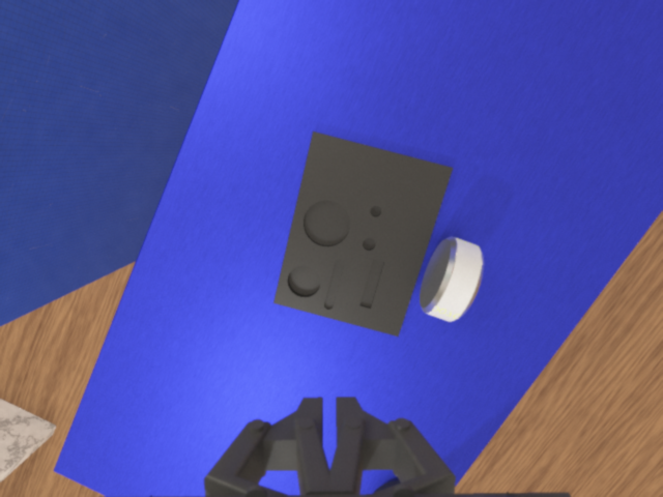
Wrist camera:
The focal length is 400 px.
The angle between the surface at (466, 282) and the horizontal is 16 degrees.
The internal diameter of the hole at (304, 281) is 39 mm.
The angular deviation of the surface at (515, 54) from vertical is 90 degrees.
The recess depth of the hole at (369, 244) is 6 mm.
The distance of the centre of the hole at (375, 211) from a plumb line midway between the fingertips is 34 mm.
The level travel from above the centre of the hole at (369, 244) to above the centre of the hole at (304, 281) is 88 mm.
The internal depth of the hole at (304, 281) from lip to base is 9 mm.
